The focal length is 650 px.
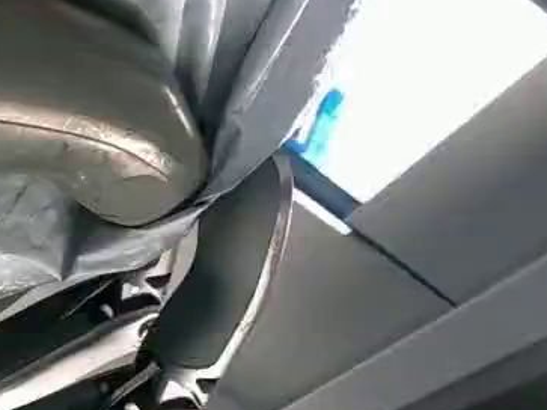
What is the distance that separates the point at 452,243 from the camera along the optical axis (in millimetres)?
3493

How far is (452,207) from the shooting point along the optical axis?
11.088 ft

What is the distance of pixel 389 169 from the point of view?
11.328 feet

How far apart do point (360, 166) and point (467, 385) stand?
138.2cm

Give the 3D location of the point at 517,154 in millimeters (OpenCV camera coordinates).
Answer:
(1065, -228, 3150)

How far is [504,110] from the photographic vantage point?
3.058 m

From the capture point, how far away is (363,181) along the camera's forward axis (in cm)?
353.0

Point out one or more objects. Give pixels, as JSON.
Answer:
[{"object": "crumpled grey film", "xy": [8, 225]}]

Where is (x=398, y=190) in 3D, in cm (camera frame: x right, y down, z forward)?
(60.0, -7.3, 341.1)

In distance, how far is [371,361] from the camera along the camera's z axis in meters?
3.994

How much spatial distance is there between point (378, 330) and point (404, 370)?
275 millimetres

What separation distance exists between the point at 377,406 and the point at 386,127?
5.980ft

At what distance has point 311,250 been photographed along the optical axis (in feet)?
12.153

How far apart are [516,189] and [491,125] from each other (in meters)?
0.343

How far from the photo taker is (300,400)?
4371 mm
